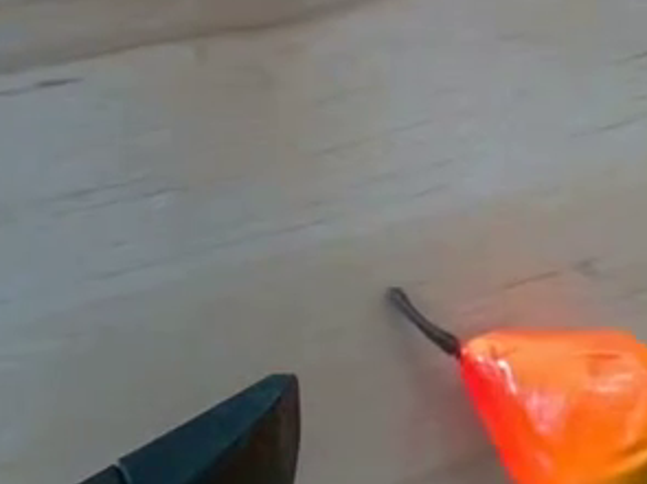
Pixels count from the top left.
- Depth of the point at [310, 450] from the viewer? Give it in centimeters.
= 12.1
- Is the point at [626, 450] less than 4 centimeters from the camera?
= nope
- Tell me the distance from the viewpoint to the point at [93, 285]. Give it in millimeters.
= 114
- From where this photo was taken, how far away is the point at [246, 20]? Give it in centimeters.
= 11.2
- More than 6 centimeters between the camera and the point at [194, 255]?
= yep
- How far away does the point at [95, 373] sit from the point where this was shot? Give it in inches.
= 4.5
